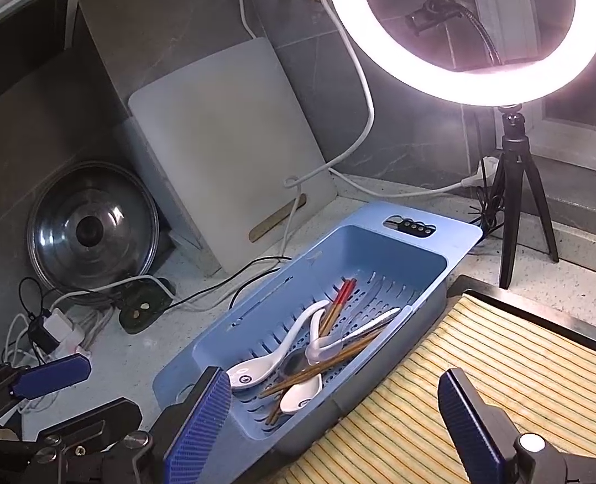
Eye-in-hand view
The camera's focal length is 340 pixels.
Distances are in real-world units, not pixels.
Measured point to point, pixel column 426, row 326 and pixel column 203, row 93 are 47.8cm apart.
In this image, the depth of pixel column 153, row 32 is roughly 44.5cm.
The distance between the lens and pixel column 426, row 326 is 32.9cm.
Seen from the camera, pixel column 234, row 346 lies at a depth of 39.6cm.
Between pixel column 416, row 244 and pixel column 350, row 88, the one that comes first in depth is pixel column 416, row 244.
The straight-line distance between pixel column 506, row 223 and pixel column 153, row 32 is 58.7cm.
